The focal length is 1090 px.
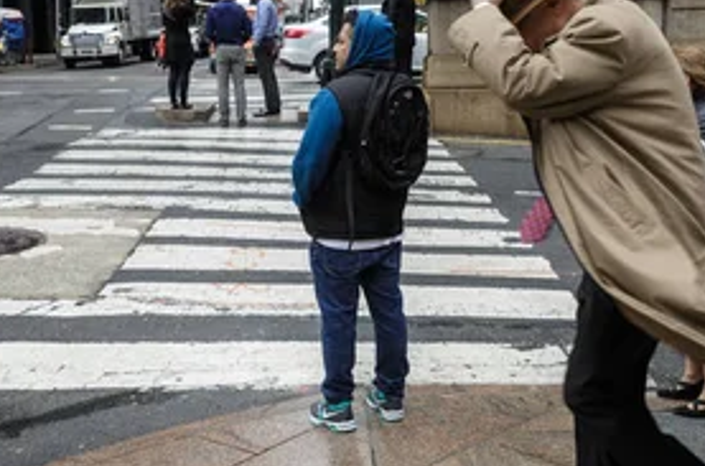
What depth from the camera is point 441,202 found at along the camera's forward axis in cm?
1091

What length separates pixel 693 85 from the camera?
5059mm

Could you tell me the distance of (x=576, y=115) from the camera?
294 centimetres

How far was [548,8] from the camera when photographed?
10.1ft

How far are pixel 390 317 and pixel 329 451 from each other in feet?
2.10

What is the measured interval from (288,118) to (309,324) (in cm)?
1078

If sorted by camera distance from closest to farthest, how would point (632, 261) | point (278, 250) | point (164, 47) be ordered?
point (632, 261) → point (278, 250) → point (164, 47)

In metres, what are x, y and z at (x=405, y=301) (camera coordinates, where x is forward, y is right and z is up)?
(7.16, 0.36, -0.45)

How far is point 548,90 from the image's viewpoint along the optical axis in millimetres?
2816

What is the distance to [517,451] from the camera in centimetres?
446

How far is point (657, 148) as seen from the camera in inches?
113

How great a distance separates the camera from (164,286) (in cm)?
748

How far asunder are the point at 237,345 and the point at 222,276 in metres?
1.56

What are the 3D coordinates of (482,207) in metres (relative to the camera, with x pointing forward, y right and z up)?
(10.69, 1.29, 0.25)

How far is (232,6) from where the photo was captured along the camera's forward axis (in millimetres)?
15511

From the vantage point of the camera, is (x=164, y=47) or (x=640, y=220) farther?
(x=164, y=47)

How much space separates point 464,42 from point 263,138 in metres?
11.9

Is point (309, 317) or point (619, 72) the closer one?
point (619, 72)

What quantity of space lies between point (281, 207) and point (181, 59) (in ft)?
24.5

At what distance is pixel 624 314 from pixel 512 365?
10.2ft

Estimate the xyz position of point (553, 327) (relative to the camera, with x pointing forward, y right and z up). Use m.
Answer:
(6.67, 1.24, -0.58)

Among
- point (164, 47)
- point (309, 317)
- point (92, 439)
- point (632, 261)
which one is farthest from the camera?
point (164, 47)
